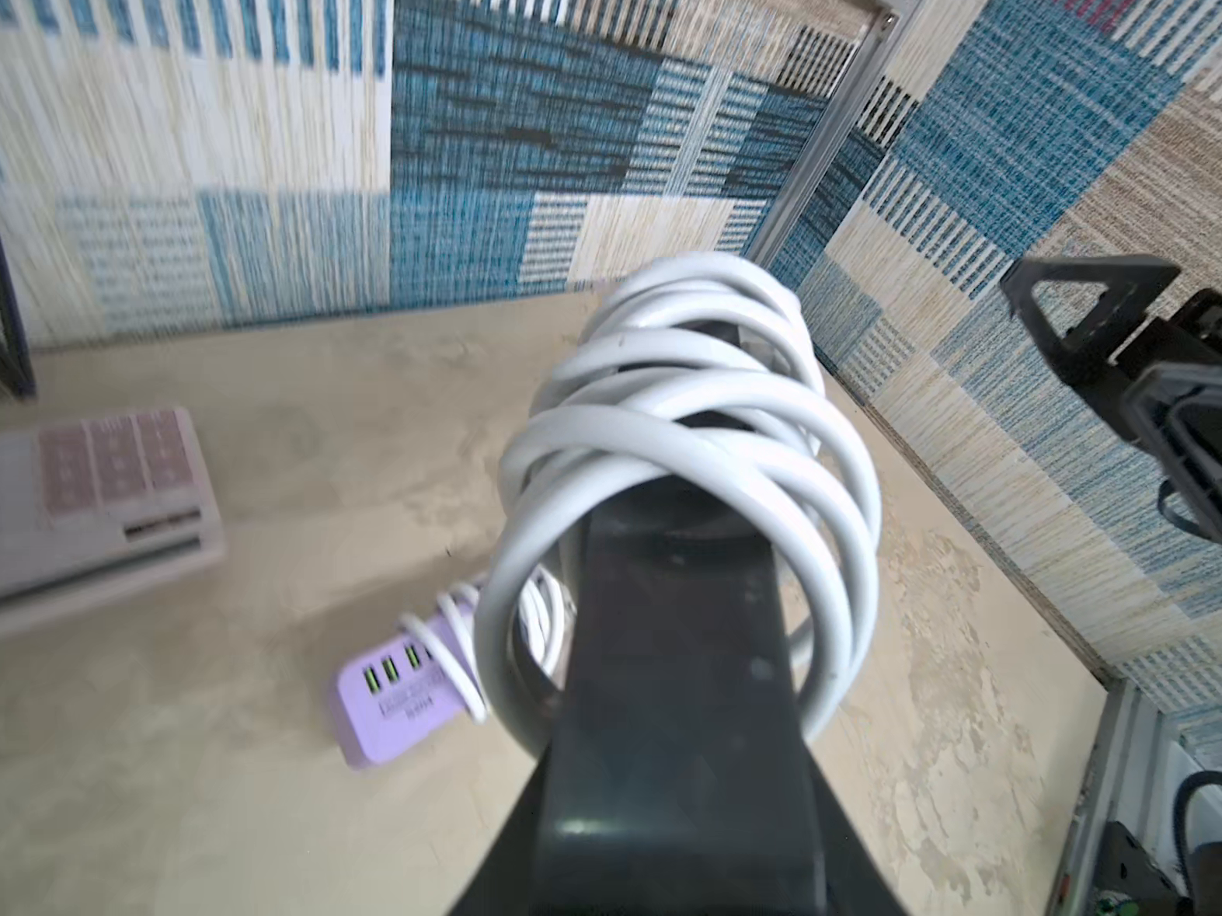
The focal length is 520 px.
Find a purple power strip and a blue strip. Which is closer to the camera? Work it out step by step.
Purple power strip: pixel (393, 700), depth ≈ 25.9 cm
Blue strip: pixel (186, 33), depth ≈ 29.0 cm
Depths: 25.9 < 29.0
Answer: purple power strip
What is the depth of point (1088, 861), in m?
0.451
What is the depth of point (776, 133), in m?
0.676
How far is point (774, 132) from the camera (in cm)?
67.4
